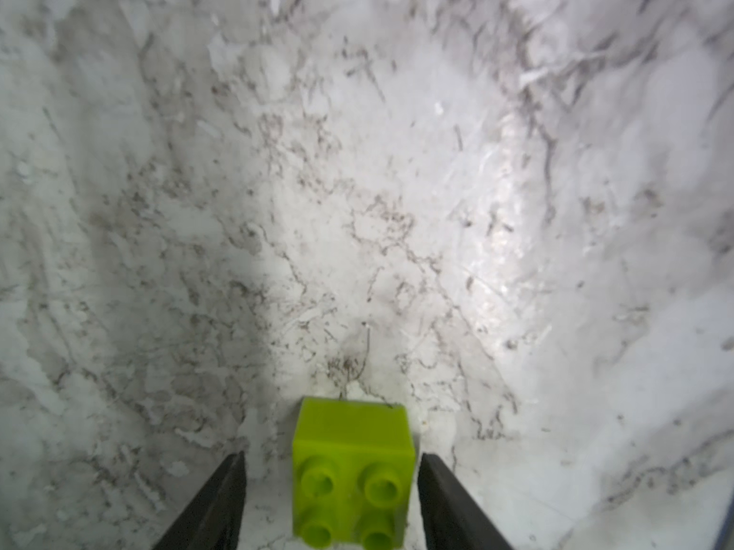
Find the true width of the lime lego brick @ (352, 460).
0.030 meters
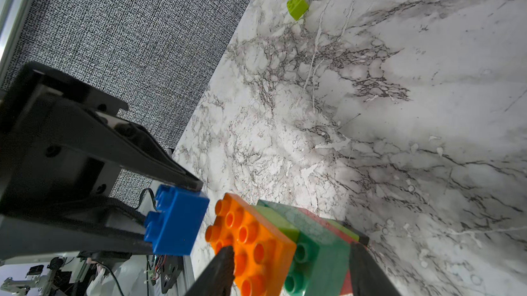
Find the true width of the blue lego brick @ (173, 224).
0.029 meters
